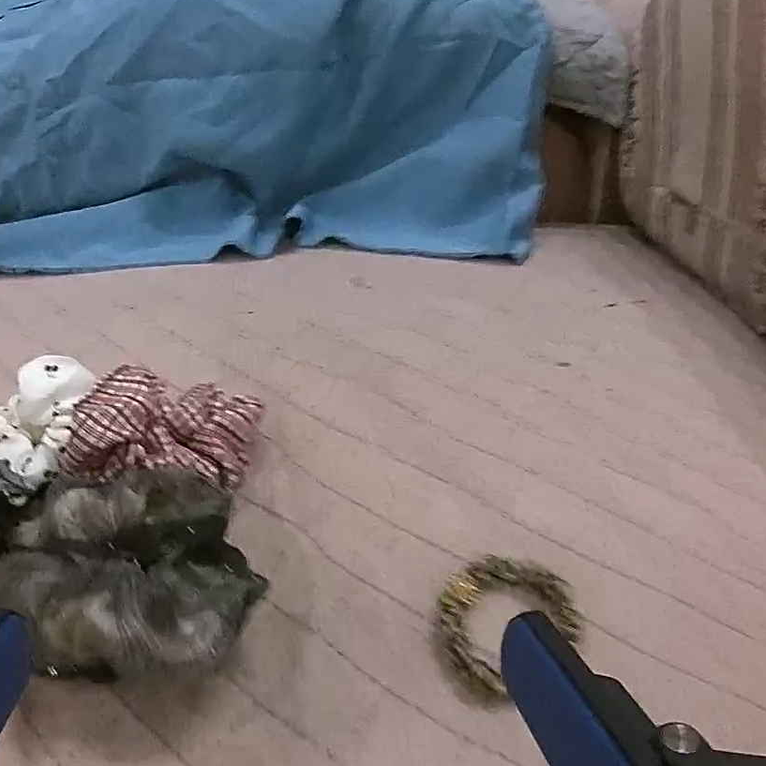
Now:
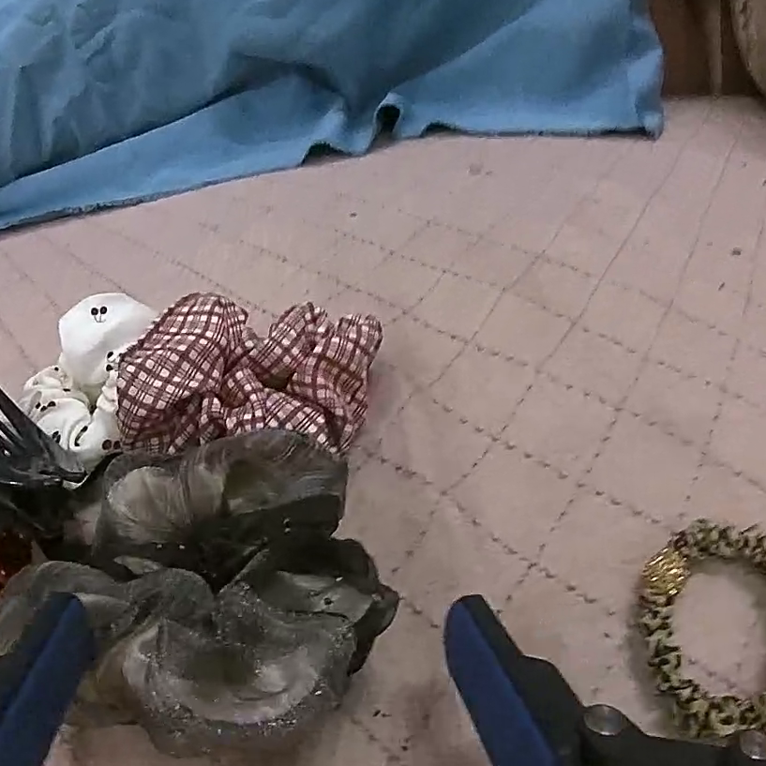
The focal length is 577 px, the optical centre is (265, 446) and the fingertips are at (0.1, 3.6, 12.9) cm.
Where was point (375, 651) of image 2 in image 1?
[245, 632]
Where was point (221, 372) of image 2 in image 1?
[145, 427]
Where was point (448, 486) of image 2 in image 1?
[303, 524]
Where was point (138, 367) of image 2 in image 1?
[86, 416]
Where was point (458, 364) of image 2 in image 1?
[319, 439]
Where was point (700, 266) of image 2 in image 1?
[530, 375]
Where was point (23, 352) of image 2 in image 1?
out of view
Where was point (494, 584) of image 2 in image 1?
[333, 593]
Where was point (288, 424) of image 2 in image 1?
[191, 468]
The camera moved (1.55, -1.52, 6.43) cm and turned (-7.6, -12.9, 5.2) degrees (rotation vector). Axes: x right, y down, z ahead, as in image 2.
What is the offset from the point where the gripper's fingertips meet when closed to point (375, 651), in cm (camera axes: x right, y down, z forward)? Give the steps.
In image 1: (245, 632)
Lens distortion: small
Corrected for the turn = (245, 632) rotated by (7.6, 12.9, -5.2) degrees = (388, 548)
Parallax in y = 548 − 651 = -103 px
Pixels from centre = 548 − 446 = 102 px
Depth = (focal length × move down − pixels from centre × move ahead) / parallax = (577 × (-1.52) − 102 × 6.43) / (-103) = (-877.04 − 655.86) / (-103) = -1532.9 / (-103) = 14.9 cm
Right of the camera ≈ 3.0 cm
Down from the camera ≈ 5.6 cm
Offset = (right, down, depth) − fingertips = (3.0, 5.6, 14.9) − (0.1, 3.6, 12.9) = (2.9, 2.0, 2.0) cm
Between the fingers? no
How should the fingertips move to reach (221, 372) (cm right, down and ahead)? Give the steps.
In image 1: (145, 427)
Lens distortion: small
Corrected for the turn = (145, 427) rotated by (7.6, 12.9, -5.2) degrees = (271, 356)
Parallax in x = 271 − 221 = 50 px
Pixels from centre = 271 − 265 = 6 px
Depth = (focal length × move right − pixels from centre × move ahead) / parallax = (577 × 1.55 − 6 × 6.43) / 50 = (894.35 − 38.58) / 50 = 855.77 / 50 = 17.1 cm
Right of the camera = (x − centre x) × depth / focal length = (221 − 265) × 17.1 / 577 = -1.3 cm
Down from the camera = (y − centre y) × depth / focal length = (372 − 446) × 17.1 / 577 = -2.2 cm
Offset = (right, down, depth) − fingertips = (-1.3, -2.2, 17.1) − (0.1, 3.6, 12.9) = (-1.4, -5.8, 4.2) cm
Between the fingers? no
